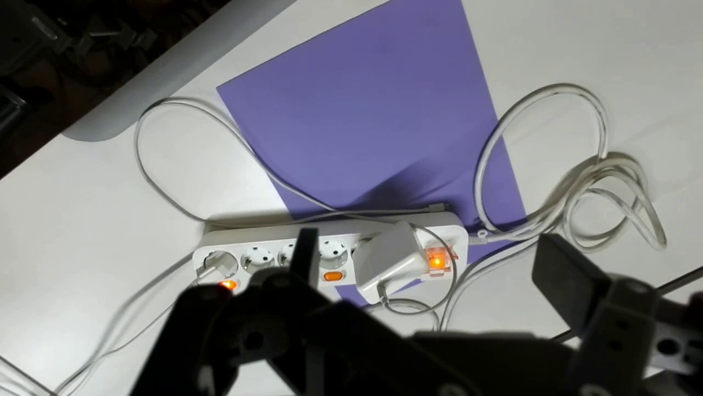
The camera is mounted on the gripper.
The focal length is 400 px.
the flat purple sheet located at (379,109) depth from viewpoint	43.4 centimetres.
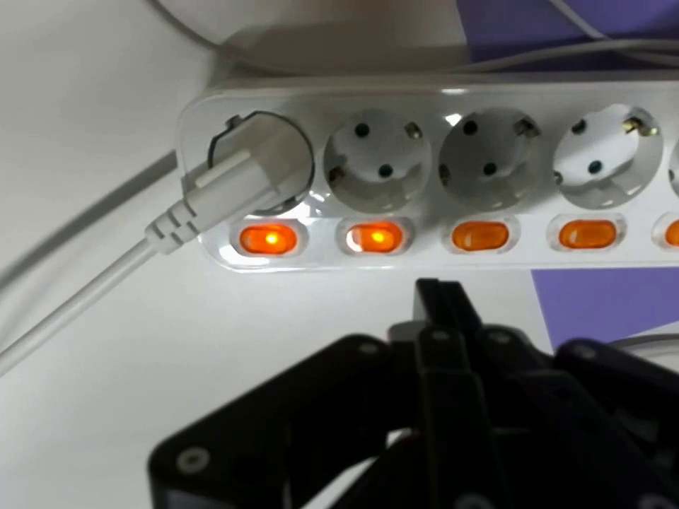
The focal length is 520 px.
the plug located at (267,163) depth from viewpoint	17.3 centimetres.
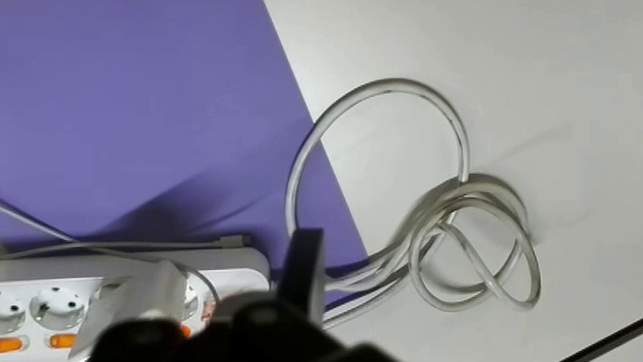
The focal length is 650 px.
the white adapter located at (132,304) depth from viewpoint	46.0 centimetres.
